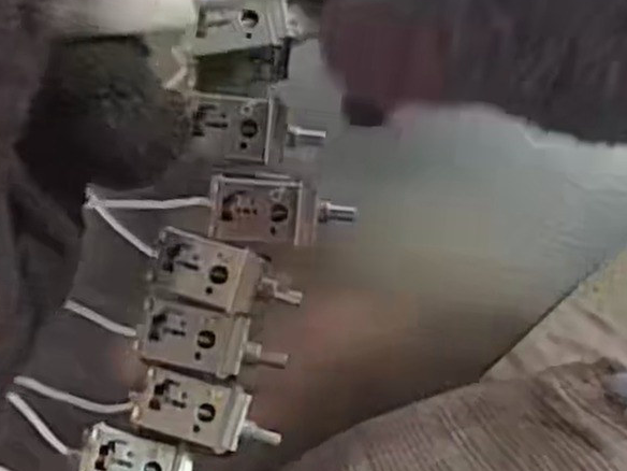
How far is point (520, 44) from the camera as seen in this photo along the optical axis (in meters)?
0.18

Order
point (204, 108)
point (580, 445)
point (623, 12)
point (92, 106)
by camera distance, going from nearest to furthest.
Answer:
point (623, 12)
point (92, 106)
point (580, 445)
point (204, 108)

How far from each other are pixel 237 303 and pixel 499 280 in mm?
143

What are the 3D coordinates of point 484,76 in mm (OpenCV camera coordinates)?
(38, -35, 184)

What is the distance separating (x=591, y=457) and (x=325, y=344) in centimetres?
17.1

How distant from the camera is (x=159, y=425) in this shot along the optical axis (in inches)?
11.68

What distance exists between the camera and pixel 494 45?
18.1 cm

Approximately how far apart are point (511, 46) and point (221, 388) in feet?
0.57

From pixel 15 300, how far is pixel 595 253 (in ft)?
0.83

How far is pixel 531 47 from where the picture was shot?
0.18 meters

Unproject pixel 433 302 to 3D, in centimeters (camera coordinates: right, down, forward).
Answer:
(5.6, 3.2, 39.2)

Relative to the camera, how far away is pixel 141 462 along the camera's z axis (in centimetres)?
30.1

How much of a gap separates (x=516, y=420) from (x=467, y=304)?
118 mm

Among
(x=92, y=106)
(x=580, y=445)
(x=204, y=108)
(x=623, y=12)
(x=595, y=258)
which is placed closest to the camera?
(x=623, y=12)

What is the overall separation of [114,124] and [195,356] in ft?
0.37

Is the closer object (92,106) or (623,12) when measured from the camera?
(623,12)

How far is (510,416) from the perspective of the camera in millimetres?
276

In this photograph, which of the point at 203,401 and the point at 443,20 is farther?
the point at 203,401

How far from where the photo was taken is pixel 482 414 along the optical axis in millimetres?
283

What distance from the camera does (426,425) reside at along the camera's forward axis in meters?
0.29

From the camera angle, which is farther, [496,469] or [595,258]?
[595,258]

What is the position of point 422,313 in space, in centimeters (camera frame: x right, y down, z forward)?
(5.1, 3.7, 39.2)

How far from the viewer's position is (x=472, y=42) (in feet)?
0.59
